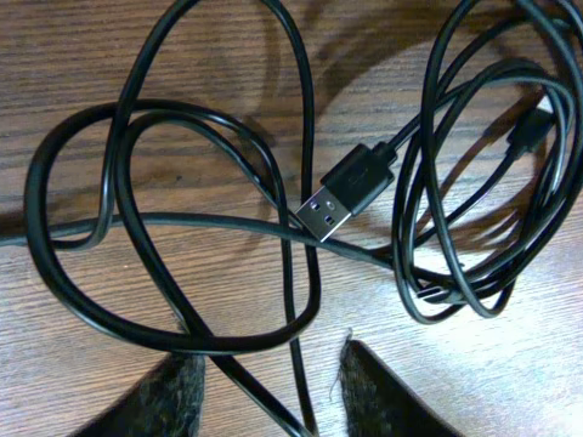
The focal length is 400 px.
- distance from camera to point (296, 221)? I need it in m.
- It's roughly 0.146 metres from the lens.
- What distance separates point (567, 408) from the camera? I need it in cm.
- Roughly 24.6 centimetres from the viewpoint.
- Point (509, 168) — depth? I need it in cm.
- 16.5 centimetres from the camera.
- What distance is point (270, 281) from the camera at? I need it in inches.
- That's 6.1 inches.
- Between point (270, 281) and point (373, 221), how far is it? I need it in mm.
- My estimate is 47 millimetres.
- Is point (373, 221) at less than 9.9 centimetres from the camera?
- No.
